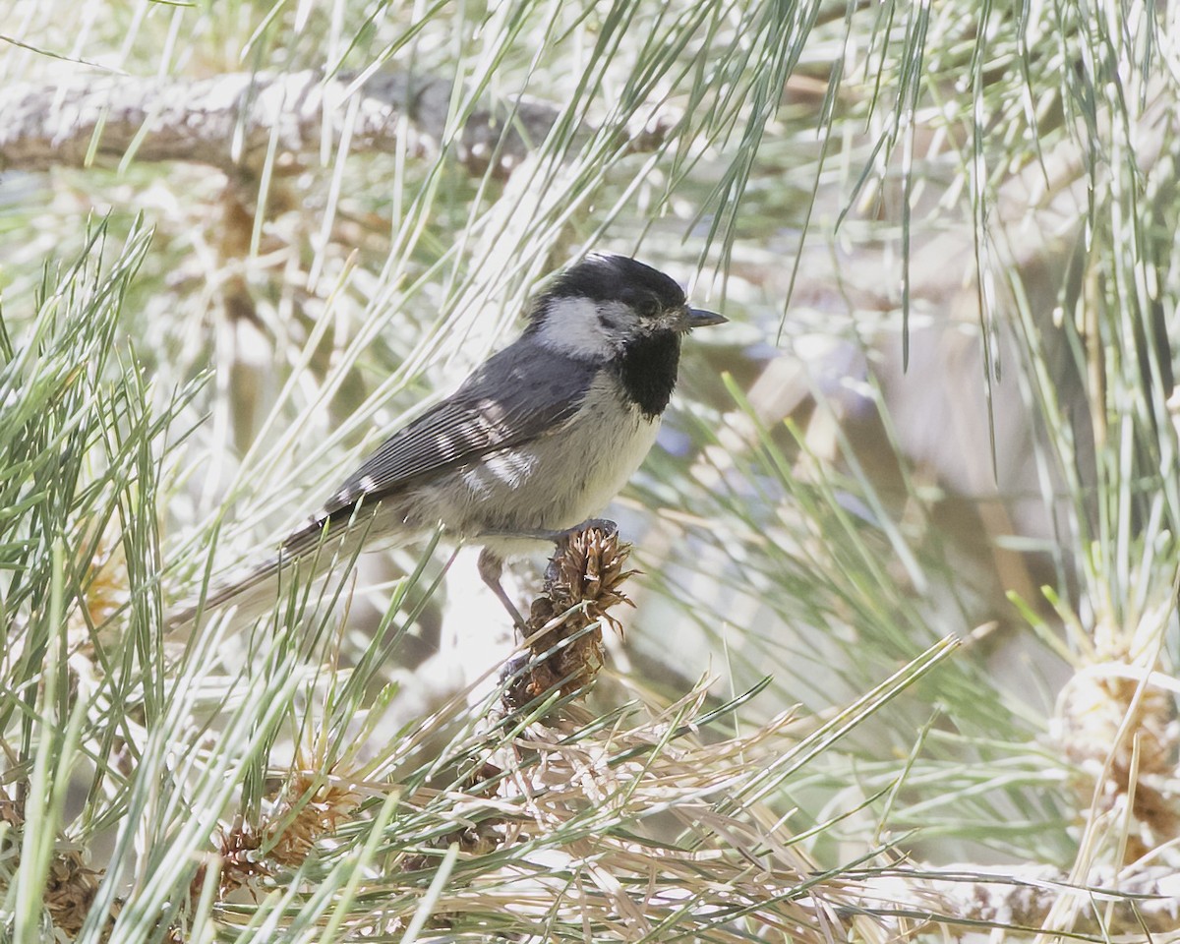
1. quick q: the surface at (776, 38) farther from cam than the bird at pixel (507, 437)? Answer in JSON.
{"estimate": false}
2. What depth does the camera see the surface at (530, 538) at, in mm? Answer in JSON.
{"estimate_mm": 307}
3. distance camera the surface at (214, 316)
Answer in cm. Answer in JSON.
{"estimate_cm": 30.7}
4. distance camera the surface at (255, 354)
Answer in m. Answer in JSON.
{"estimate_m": 0.316}
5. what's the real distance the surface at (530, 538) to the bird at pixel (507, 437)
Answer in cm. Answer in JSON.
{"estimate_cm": 2.0}
